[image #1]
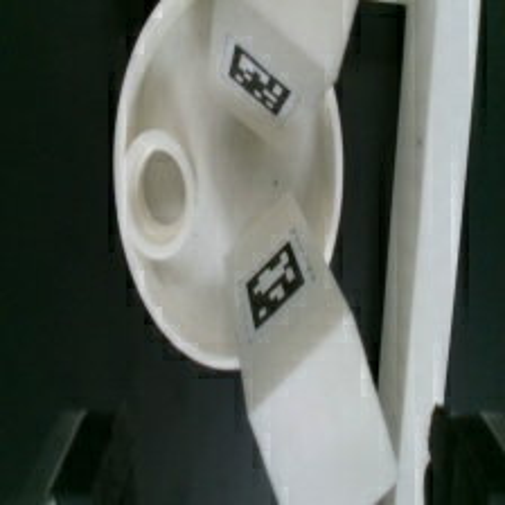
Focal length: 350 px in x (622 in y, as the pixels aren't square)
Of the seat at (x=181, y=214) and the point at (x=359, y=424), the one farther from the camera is the seat at (x=181, y=214).
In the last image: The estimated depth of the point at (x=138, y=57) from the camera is 0.152 metres.
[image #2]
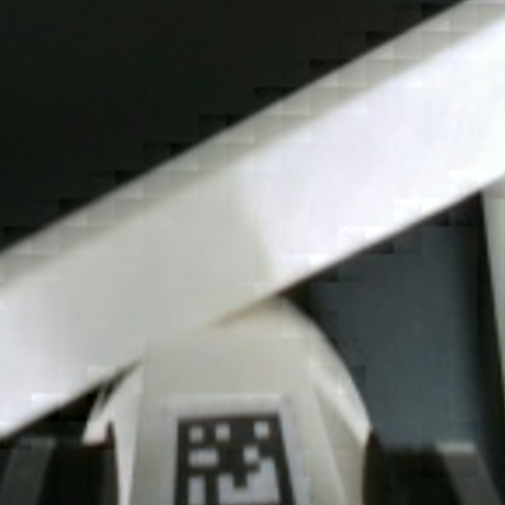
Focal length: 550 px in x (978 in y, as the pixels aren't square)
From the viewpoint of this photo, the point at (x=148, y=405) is 0.100 metres away.
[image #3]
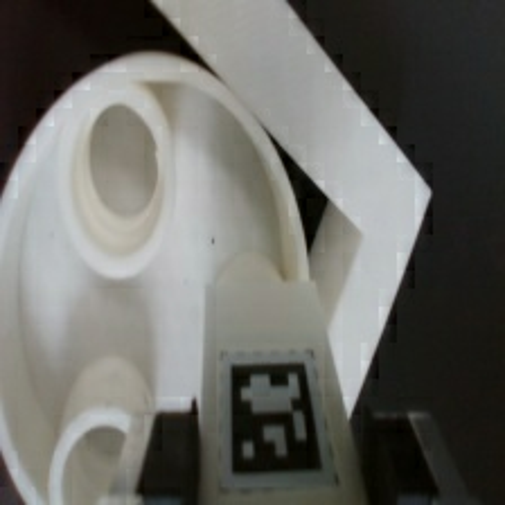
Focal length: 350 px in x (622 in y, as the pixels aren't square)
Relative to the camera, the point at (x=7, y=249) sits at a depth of 0.108 metres.
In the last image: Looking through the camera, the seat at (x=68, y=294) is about 0.130 metres away.
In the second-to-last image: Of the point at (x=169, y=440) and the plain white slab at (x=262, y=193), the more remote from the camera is the plain white slab at (x=262, y=193).
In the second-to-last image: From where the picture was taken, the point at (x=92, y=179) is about 0.158 metres away.
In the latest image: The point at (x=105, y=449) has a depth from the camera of 0.142 metres.
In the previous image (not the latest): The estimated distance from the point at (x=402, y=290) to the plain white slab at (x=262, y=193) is 0.057 metres.
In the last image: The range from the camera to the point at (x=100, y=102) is 0.105 metres.
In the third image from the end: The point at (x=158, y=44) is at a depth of 0.163 metres.
